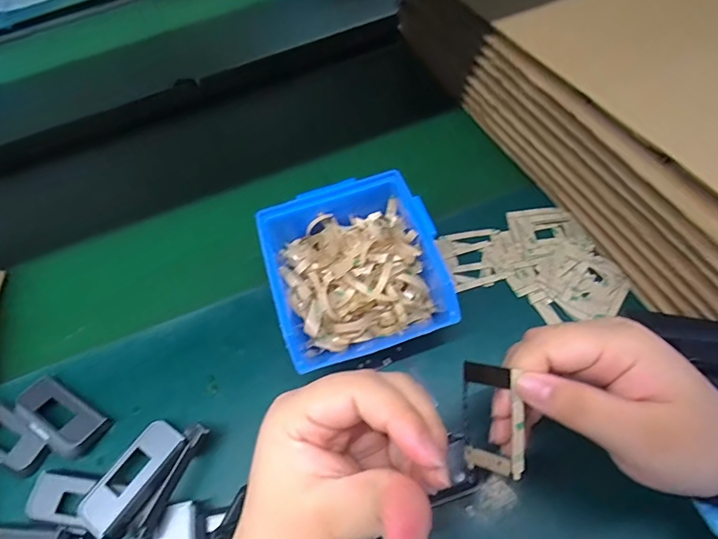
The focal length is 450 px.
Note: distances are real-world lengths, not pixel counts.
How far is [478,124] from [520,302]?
0.713ft

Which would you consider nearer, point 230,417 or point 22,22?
point 230,417

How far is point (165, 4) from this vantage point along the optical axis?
82.1 cm

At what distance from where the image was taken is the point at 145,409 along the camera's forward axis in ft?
1.16

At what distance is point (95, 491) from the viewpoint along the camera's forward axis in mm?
306

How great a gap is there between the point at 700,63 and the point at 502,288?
14.76 inches

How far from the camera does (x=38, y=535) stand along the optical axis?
29.8cm

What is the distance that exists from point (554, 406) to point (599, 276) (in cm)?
19.0

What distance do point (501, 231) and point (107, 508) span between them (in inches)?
14.41

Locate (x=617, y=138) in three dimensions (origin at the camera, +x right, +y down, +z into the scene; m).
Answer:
(0.182, -0.092, 0.317)

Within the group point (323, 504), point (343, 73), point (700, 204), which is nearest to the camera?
point (323, 504)

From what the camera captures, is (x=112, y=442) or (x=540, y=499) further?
(x=112, y=442)

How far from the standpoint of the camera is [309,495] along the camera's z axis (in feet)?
0.61

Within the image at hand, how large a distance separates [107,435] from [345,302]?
207mm

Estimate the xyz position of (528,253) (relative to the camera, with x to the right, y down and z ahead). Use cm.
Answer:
(14.4, -1.4, 38.1)

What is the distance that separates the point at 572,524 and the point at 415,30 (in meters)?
0.52

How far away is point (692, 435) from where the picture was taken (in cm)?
19.5

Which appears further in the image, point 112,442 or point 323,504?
point 112,442

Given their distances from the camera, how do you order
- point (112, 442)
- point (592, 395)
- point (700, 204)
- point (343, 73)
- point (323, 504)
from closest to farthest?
point (323, 504), point (592, 395), point (700, 204), point (112, 442), point (343, 73)

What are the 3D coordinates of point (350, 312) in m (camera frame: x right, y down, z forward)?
(-0.006, 0.032, 0.337)

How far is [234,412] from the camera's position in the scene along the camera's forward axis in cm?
34.6

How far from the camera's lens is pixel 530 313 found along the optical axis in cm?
35.7

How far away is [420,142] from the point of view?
21.30 inches
